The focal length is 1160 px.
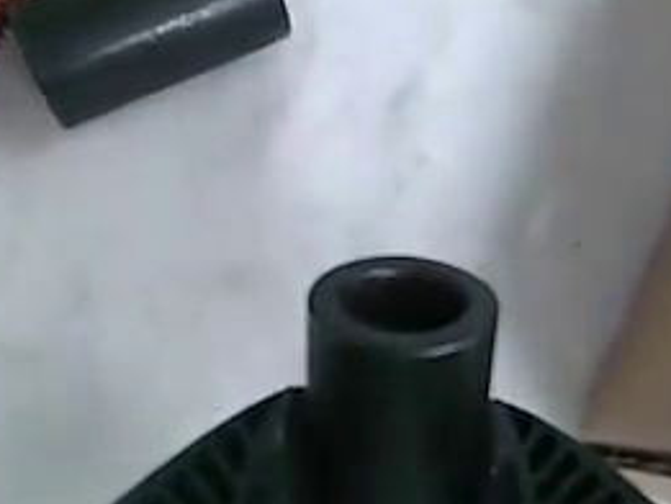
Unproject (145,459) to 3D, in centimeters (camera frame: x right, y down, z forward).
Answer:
(-2.7, 2.9, 16.7)

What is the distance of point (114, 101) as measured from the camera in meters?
0.165

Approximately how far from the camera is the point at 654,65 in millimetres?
179

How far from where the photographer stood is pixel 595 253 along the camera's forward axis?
0.572ft

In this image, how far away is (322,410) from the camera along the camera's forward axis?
118mm

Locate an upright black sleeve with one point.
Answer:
[397,333]

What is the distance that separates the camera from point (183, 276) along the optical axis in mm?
170

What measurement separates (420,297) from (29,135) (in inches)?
2.86

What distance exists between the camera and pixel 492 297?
12.1cm

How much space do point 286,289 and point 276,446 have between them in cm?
5.3

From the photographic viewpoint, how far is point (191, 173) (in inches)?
6.79

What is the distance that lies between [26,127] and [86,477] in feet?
0.166

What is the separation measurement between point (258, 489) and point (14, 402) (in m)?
0.064

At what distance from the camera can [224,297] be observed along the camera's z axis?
0.170 metres

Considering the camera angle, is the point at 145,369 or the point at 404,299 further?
the point at 145,369

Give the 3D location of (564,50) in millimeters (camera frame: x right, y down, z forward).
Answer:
(36, -32, 178)
